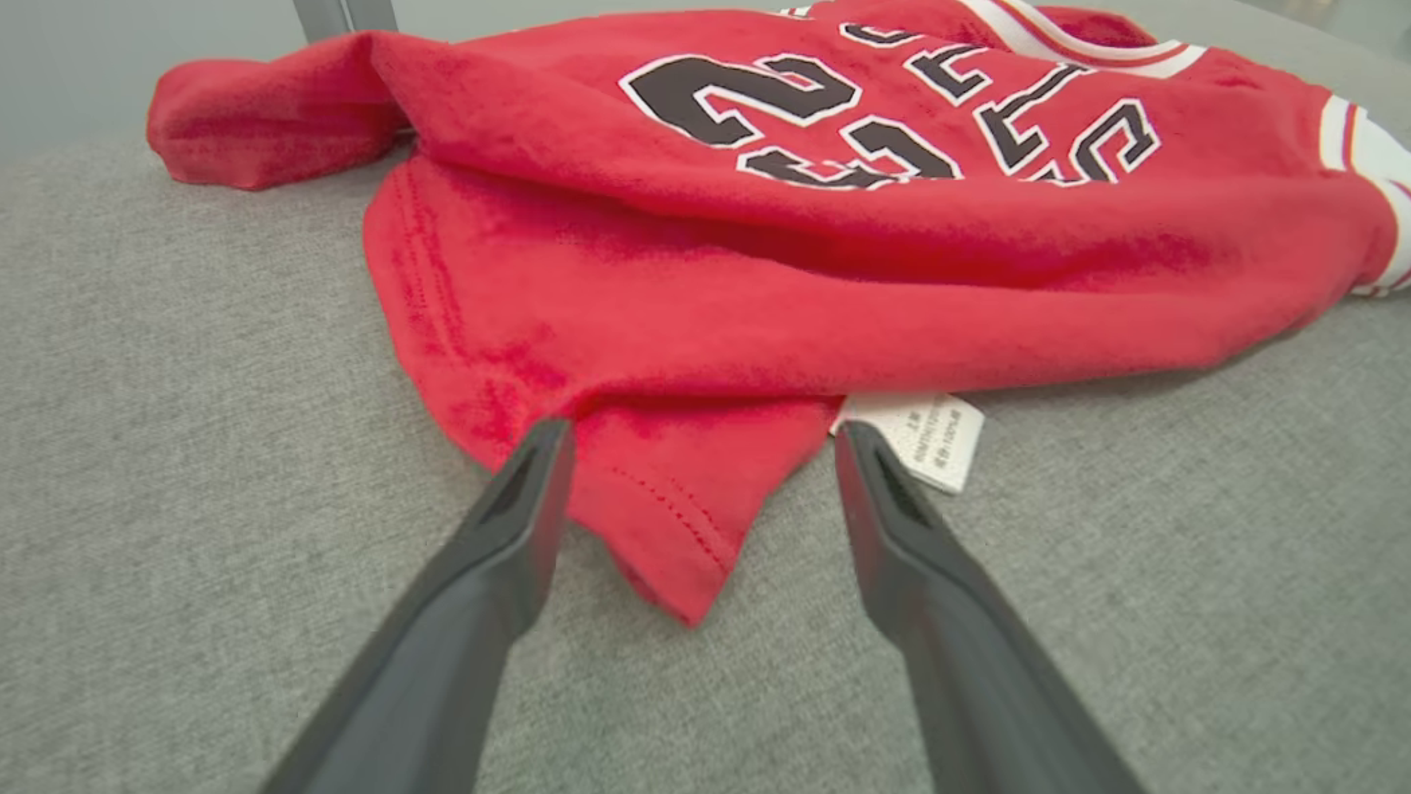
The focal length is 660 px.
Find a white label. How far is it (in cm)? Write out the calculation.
Pixel: (927, 422)
Edges: (858, 396), (971, 456)
Apparent size = sqrt((971 - 858)**2 + (456 - 396)**2) = 128 px
True size ~ 2.9 cm
Distance from the camera = focal length * true size / apparent size = 660 * 2.9 / 128 = 15.0 cm
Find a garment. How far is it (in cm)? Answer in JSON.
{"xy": [735, 216], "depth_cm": 17.5}
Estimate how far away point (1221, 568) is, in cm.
13.9
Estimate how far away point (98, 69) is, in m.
0.468
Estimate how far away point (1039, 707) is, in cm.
6.0
